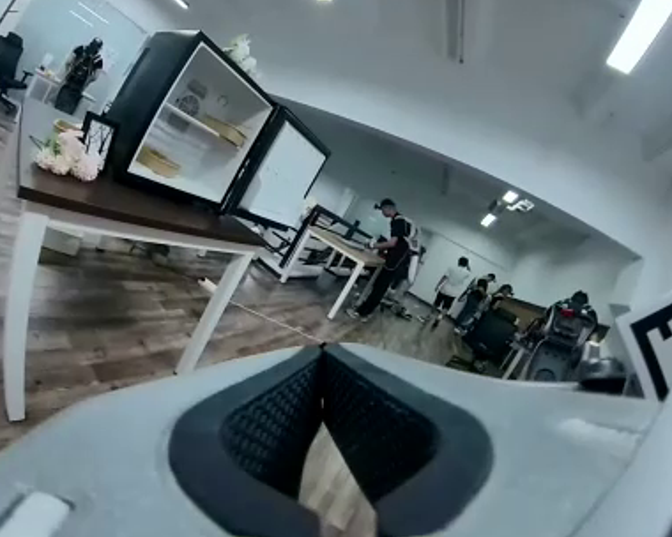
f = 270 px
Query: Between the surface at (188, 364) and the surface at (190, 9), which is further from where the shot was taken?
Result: surface at (190, 9)
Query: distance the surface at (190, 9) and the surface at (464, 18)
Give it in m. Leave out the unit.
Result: 4.35
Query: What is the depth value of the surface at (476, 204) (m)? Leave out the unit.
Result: 5.58
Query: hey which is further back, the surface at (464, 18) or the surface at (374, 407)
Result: surface at (464, 18)
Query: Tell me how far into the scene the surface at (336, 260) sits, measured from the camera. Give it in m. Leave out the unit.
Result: 4.60
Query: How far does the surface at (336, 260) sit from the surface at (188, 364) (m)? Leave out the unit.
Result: 3.59
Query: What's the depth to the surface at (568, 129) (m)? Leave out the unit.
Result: 2.31
